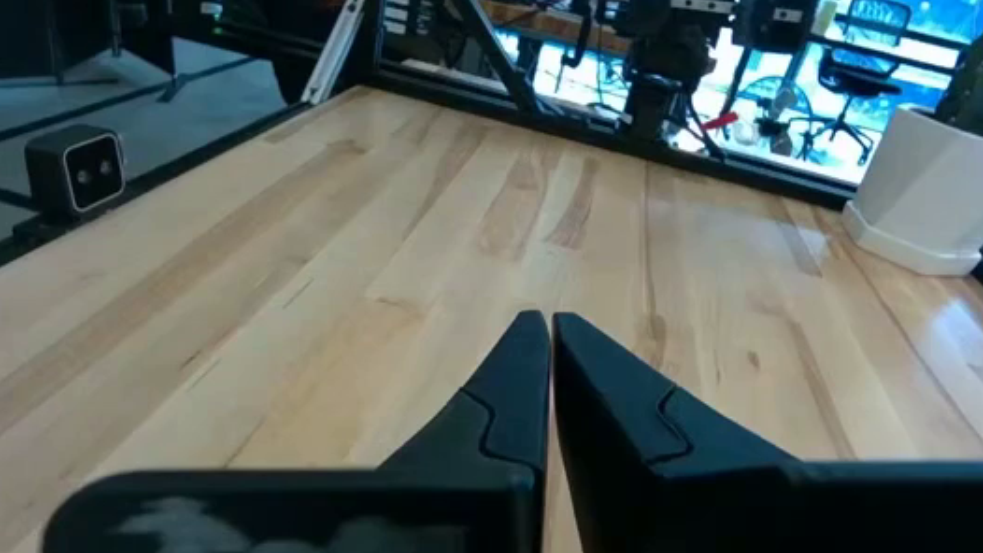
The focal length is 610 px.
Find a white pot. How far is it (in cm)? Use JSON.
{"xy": [944, 178], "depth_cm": 56.7}
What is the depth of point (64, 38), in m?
2.769
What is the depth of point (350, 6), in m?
0.720
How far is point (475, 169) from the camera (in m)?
0.604
